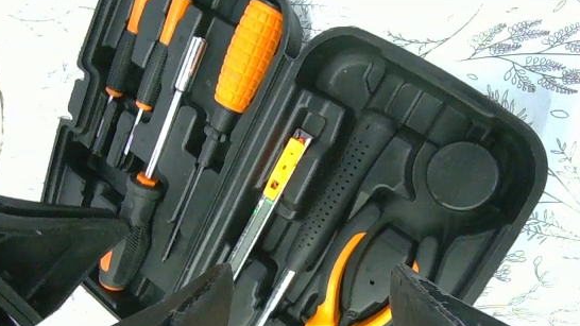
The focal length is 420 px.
Could you estimate how far the fat orange-handled driver at 246,53 is from the camera in cm?
23.4 cm.
How far laterally do the gripper fingers have to travel to be aligned with the fat orange-handled driver at 246,53 in cm?
Left by 3.6 cm.
How far do the fingertips need to slide left or right to match up with the hammer at 335,196 in cm?
Right by 1.3 cm.
Robot, how far forward along the tool axis is the hammer at 335,196 from your fingertips in cm?
7.9 cm.
